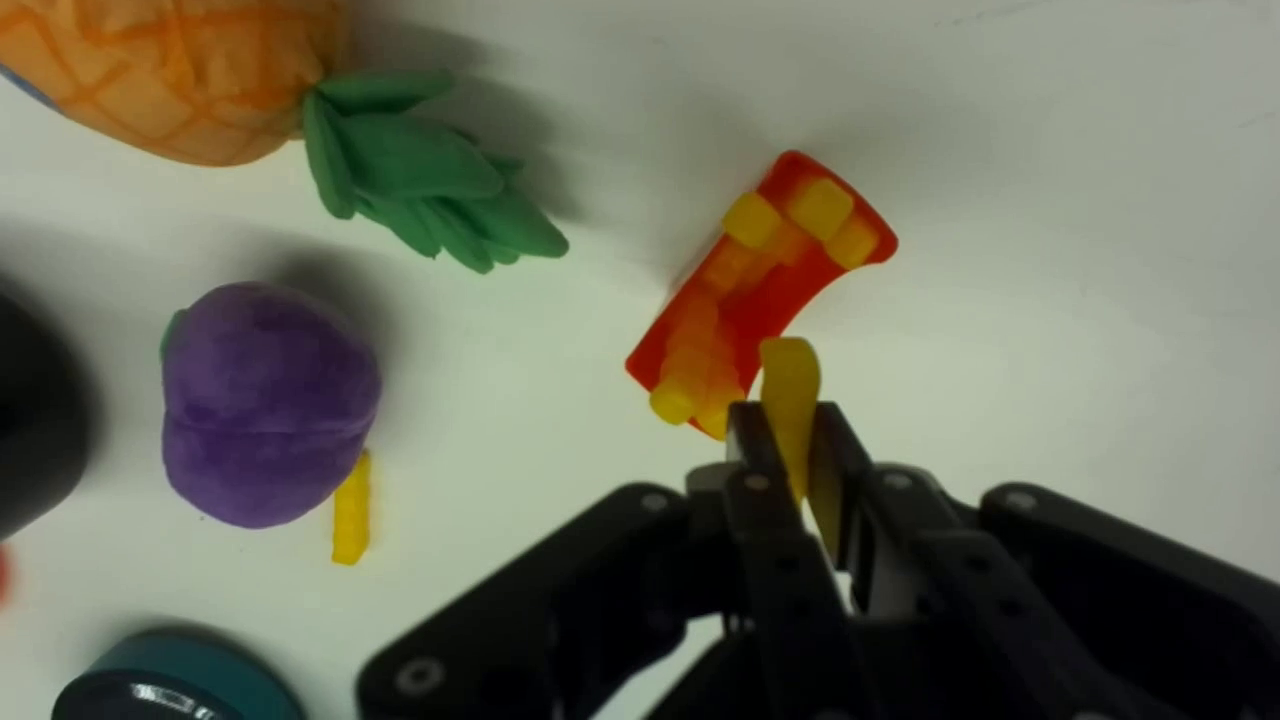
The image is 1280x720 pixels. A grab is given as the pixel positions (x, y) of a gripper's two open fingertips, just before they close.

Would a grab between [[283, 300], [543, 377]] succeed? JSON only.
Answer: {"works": false, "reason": "finger_hits_object"}

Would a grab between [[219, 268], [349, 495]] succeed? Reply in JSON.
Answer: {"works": true}

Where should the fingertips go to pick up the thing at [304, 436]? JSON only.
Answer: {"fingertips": [[186, 283], [355, 492]]}

